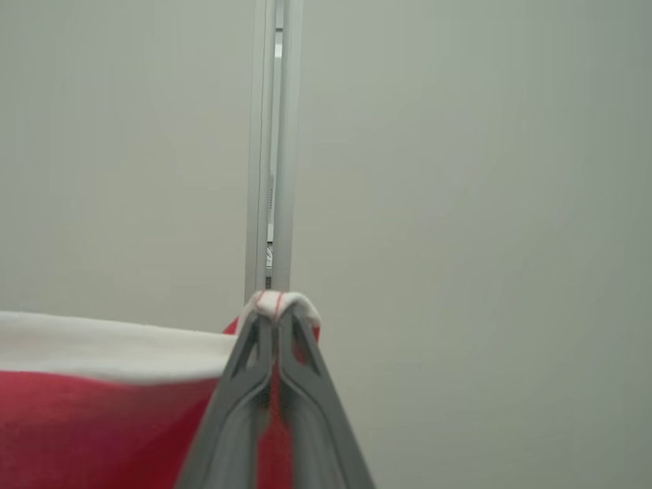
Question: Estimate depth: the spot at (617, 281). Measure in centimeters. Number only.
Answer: 62.2

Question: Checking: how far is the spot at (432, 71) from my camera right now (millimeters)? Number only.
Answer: 629

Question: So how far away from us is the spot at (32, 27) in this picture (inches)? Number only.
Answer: 23.4

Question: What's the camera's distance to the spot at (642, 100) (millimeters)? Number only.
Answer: 631

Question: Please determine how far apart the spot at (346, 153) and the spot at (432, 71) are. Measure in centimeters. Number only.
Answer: 18.3

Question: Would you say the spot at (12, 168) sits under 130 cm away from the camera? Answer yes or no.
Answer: Yes.

